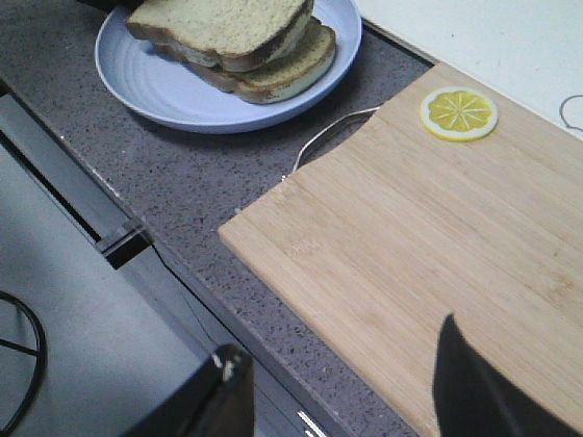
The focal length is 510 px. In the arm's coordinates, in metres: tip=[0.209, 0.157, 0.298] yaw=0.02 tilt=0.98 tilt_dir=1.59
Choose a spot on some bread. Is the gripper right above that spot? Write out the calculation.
Bread: at (236, 35)
Spot straight below the gripper: below the image
Gap right in the image ≈ -0.074 m
Gap up in the image ≈ 0.319 m
Image right, in the arm's axes = (cos(yaw), sin(yaw)) = (cos(0.02), sin(0.02)) = (1.000, 0.020)
Image up, in the arm's axes = (-sin(yaw), cos(yaw)) = (-0.020, 1.000)
Move = gap right × image right + gap up × image up = -0.074 × (1.000, 0.020) + 0.319 × (-0.020, 1.000) = (-0.080, 0.318) m
Target = tip + move = (0.209, 0.157) + (-0.080, 0.318) = (0.129, 0.475) m
Length of the move = √((-0.080)² + 0.318²) = 0.328 m
Lined up (within 0.02 m)? 0.328 ≥ 0.02, so no
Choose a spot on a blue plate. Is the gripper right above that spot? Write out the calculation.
Blue plate: at (147, 80)
Spot straight below the gripper: below the image
Gap right in the image ≈ -0.161 m
Gap up in the image ≈ 0.332 m
Image right, in the arm's axes = (cos(yaw), sin(yaw)) = (cos(0.02), sin(0.02)) = (1.000, 0.020)
Image up, in the arm's axes = (-sin(yaw), cos(yaw)) = (-0.020, 1.000)
Move = gap right × image right + gap up × image up = -0.161 × (1.000, 0.020) + 0.332 × (-0.020, 1.000) = (-0.168, 0.329) m
Target = tip + move = (0.209, 0.157) + (-0.168, 0.329) = (0.041, 0.486) m
Length of the move = √((-0.168)² + 0.329²) = 0.369 m
Lined up (within 0.02 m)? 0.369 ≥ 0.02, so no
